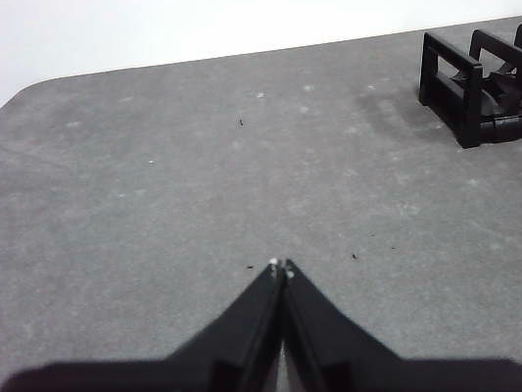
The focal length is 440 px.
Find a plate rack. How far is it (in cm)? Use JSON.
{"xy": [494, 85], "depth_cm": 48.4}
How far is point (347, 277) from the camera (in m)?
0.30
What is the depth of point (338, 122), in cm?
50.0
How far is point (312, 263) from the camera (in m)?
0.31
